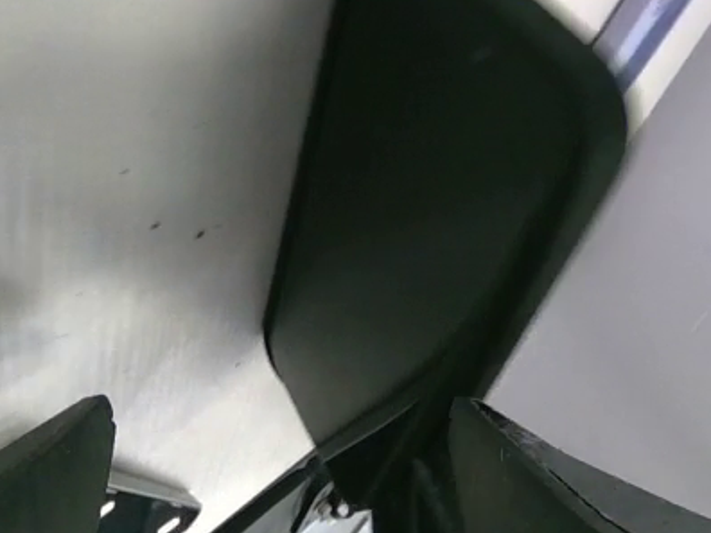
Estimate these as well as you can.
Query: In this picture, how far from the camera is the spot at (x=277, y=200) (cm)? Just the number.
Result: 18.8
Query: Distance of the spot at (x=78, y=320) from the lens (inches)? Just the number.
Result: 5.8
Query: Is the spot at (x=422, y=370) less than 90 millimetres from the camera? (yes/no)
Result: no
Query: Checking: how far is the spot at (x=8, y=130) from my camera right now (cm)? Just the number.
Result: 10.5
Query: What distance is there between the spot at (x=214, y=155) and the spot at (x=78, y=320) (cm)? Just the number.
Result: 4.6
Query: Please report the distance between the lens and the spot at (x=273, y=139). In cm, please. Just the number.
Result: 16.8
